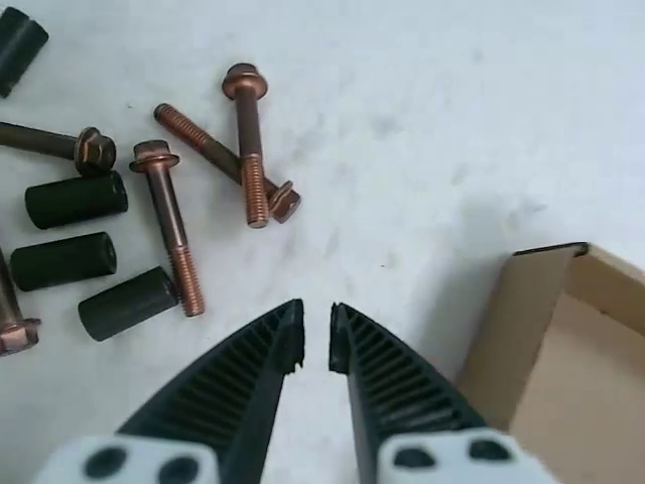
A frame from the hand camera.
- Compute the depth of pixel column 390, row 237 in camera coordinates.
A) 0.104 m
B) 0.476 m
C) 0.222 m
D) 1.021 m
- C)
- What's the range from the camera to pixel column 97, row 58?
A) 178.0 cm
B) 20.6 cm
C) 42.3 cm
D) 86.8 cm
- B)
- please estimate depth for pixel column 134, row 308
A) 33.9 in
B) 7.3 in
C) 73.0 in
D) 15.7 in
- B)
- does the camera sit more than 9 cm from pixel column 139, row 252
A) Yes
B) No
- A)
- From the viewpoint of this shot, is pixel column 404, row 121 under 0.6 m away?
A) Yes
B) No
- A)
